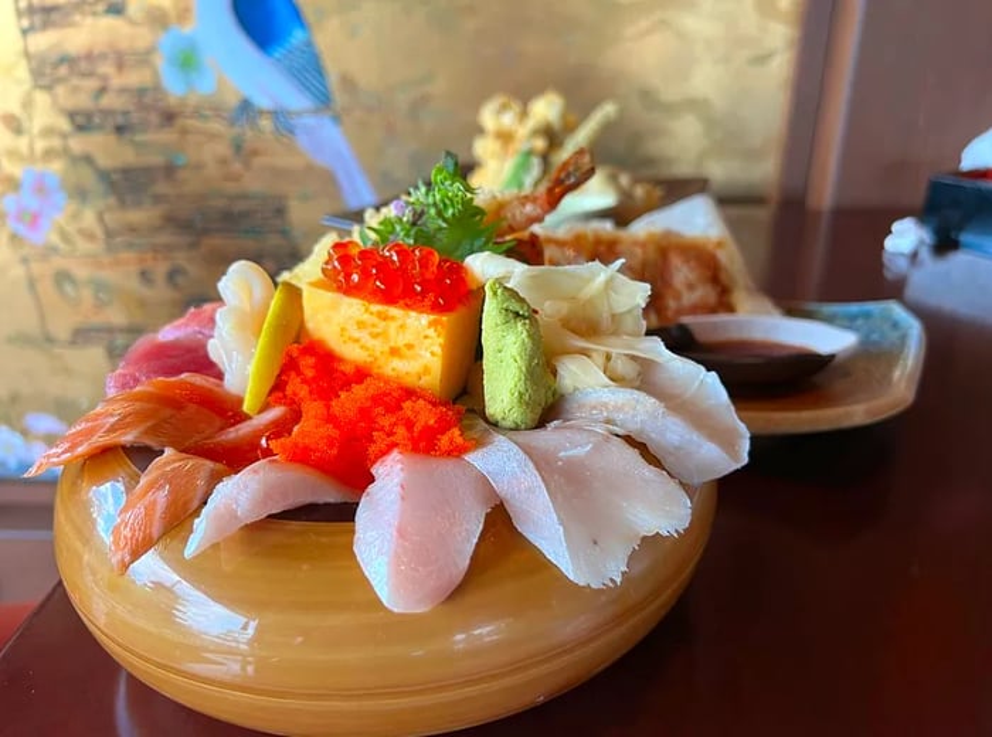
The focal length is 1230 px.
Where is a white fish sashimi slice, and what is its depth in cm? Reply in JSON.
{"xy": [581, 495], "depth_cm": 31.9}
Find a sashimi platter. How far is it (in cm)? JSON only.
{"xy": [415, 467], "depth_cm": 31.7}
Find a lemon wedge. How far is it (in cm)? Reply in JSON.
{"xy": [272, 345], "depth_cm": 36.2}
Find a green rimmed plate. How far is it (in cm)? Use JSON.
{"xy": [849, 377], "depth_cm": 49.0}
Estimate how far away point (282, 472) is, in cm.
31.7
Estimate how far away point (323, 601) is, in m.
0.306
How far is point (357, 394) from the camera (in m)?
0.343
